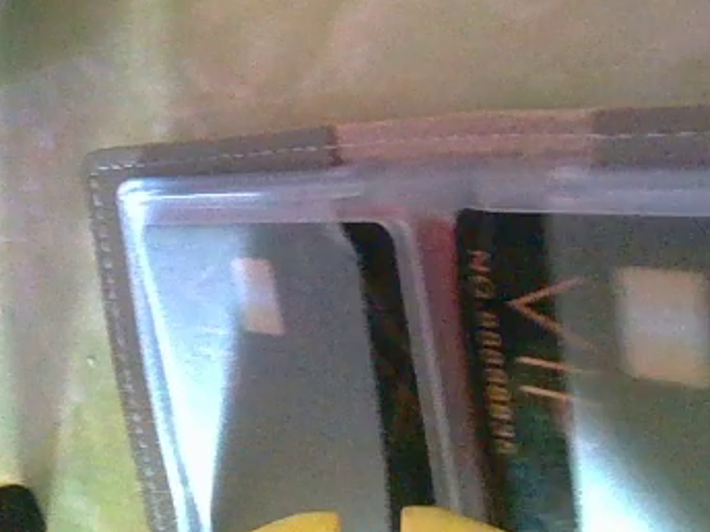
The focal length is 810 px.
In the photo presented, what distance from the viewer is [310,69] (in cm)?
12.0

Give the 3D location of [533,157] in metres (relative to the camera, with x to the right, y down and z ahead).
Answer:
(0.022, -0.013, 0.098)

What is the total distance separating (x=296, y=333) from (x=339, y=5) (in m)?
0.050

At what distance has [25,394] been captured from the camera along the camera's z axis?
0.197 m

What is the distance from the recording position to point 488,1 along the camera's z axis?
99 millimetres

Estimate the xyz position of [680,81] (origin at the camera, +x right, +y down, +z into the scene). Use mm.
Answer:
(36, -20, 87)

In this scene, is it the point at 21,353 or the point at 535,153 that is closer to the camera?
the point at 535,153

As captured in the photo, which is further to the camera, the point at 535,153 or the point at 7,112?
the point at 7,112

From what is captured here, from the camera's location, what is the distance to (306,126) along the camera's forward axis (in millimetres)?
122

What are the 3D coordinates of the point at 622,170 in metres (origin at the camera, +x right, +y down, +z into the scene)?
(0.030, -0.011, 0.091)

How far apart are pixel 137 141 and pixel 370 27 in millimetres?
58

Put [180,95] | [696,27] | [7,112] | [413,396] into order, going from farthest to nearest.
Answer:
1. [7,112]
2. [180,95]
3. [413,396]
4. [696,27]

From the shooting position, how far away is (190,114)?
0.138 metres

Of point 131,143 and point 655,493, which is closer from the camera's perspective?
point 655,493

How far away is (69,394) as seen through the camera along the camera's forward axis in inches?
7.19

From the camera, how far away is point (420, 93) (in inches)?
4.27

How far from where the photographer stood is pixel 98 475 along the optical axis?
18.2cm

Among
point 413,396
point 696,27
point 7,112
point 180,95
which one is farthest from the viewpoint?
point 7,112

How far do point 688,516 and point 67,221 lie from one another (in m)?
0.131

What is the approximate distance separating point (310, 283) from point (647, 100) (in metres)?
0.057

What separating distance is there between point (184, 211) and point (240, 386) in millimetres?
32

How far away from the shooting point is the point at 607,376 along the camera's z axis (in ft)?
0.313

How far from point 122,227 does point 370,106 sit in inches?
2.50
